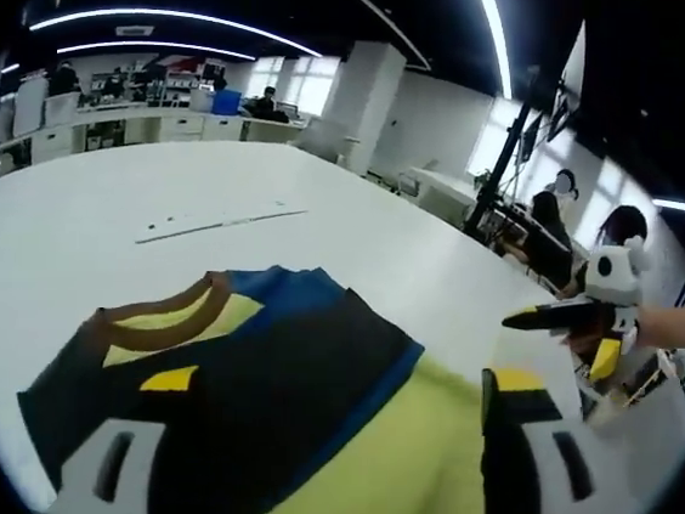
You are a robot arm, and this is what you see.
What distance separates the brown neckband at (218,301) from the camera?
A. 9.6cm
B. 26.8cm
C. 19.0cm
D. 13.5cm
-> C
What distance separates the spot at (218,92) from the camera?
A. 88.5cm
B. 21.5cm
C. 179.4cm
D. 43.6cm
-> C
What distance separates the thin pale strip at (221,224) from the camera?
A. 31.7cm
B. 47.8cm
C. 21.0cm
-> A
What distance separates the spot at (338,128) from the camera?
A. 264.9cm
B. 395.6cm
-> A
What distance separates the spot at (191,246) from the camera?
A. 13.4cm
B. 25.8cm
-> B
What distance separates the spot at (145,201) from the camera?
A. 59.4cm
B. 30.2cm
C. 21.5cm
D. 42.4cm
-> B
